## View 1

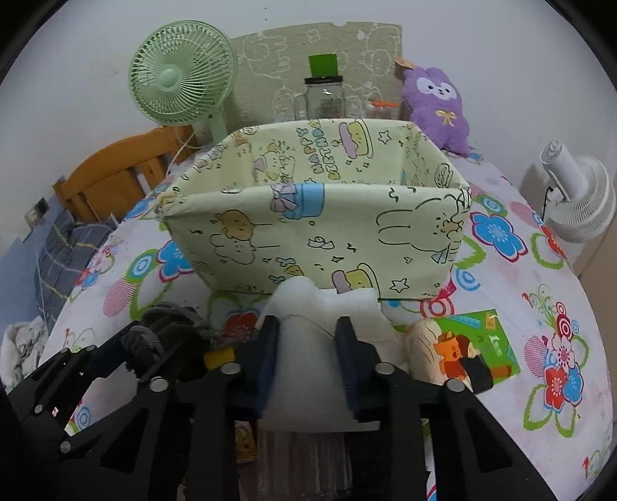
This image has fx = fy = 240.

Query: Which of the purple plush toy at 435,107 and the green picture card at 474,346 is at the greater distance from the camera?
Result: The purple plush toy is the farther one.
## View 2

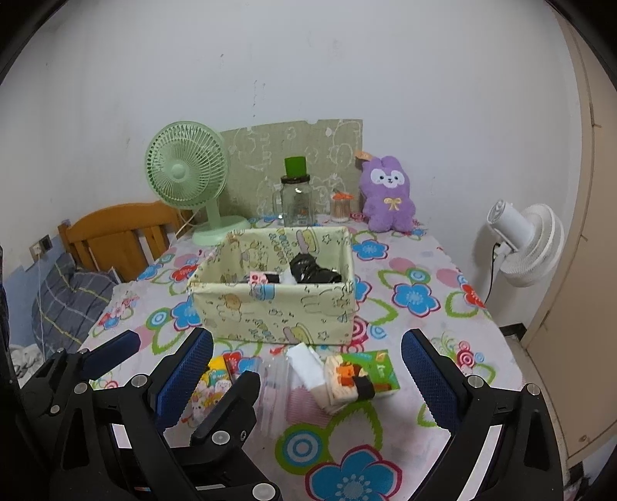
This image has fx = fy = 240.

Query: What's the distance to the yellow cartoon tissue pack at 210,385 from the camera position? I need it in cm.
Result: Depth: 21.8cm.
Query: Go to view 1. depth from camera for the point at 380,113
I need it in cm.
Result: Estimated at 40.3cm.
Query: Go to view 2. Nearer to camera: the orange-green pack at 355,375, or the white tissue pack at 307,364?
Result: The orange-green pack is closer.
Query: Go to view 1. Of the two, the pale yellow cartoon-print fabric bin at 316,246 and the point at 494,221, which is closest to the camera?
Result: The closer one is the pale yellow cartoon-print fabric bin at 316,246.
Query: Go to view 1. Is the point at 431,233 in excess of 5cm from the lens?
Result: yep
